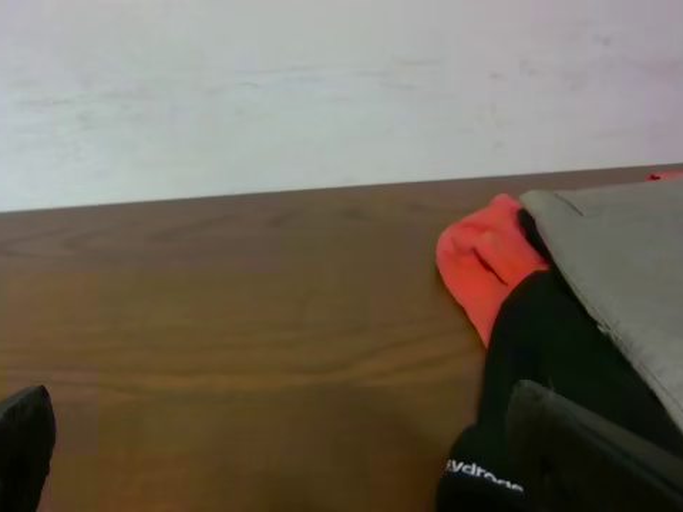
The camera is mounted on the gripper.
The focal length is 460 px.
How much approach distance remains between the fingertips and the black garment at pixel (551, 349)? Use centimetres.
19.8
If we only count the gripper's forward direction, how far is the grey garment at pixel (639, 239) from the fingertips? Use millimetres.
301
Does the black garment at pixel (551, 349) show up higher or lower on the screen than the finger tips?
higher
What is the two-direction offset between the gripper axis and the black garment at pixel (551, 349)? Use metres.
0.194 right, then 0.125 down
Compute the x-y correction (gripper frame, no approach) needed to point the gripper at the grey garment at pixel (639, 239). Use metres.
0.317 right, then 0.084 down
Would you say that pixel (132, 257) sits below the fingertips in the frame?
no
